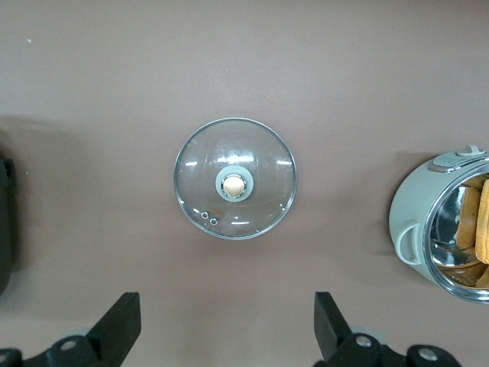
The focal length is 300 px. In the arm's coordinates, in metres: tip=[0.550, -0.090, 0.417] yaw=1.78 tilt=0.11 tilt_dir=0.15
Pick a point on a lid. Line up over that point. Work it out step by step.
Lid: pixel (234, 179)
Going straight down, the gripper lands at: (242, 180)
Offset right in the picture ≈ -0.014 m
Offset up in the picture ≈ 0.003 m
Picture right, in the arm's axes = (cos(yaw), sin(yaw)) = (cos(1.78), sin(1.78)) = (-0.208, 0.978)
Picture up, in the arm's axes = (-sin(yaw), cos(yaw)) = (-0.978, -0.208)
Move = offset right * picture right + offset up * picture up = -0.014 * (-0.208, 0.978) + 0.003 * (-0.978, -0.208) = (0.000, -0.014) m
Goal = tip + move = (0.550, -0.090) + (0.000, -0.014) = (0.550, -0.104) m
Distance to move = sqrt(0.000^2 + (-0.014)^2) = 0.014 m
Lined up to begin with (within 0.02 m)? 0.014 < 0.02, so yes
